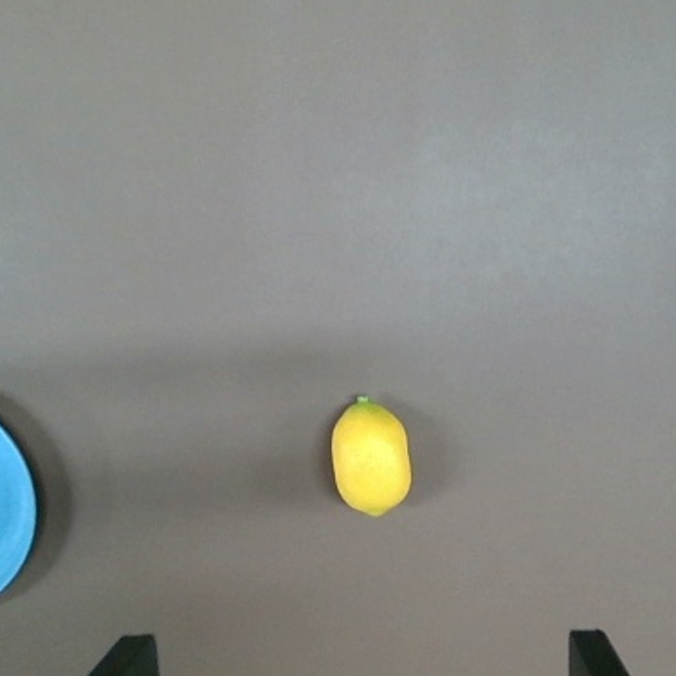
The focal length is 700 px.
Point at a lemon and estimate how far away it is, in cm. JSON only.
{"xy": [368, 437], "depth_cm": 50.9}
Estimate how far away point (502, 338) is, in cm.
55.9
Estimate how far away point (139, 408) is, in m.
0.561
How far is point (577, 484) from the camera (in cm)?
57.9
